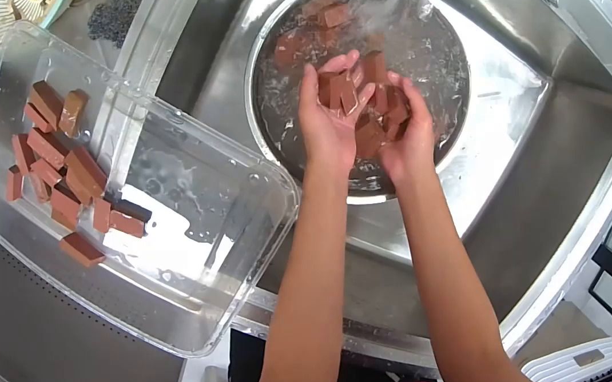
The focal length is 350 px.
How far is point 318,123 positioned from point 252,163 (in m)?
0.113

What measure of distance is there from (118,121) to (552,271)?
54.7 centimetres

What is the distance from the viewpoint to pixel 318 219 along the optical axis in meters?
0.342

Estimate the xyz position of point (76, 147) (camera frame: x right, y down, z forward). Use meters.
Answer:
(-0.221, -0.034, 0.282)

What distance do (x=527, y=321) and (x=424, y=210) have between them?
0.268 metres

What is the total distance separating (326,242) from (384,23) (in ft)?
0.808

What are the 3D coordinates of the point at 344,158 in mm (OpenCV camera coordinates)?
(39, -34, 360)

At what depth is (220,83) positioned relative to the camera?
0.462m

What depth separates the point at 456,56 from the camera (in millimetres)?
369

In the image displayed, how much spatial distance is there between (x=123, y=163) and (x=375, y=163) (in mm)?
289

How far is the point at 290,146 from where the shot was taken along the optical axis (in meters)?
0.422

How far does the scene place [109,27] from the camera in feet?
1.293

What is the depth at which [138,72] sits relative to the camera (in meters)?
0.273

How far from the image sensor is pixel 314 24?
1.200 feet

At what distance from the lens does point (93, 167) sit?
0.954ft

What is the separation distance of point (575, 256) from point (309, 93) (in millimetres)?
412

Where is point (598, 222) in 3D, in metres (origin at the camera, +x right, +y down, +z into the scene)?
(0.389, 0.055, 0.351)

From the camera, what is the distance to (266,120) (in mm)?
401

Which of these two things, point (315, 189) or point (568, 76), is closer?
point (315, 189)
